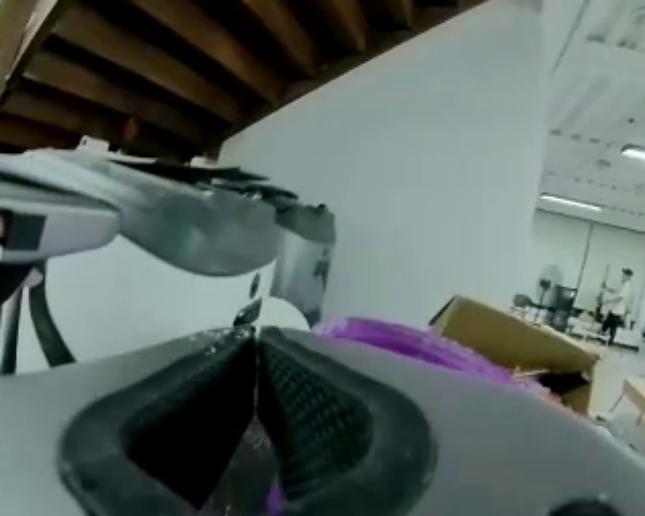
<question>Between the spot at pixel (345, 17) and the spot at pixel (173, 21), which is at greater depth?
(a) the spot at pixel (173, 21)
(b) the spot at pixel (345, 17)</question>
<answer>b</answer>
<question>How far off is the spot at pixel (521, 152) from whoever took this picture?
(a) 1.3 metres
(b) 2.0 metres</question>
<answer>a</answer>
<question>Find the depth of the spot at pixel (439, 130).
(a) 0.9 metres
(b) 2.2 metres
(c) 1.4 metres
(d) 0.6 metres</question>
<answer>c</answer>
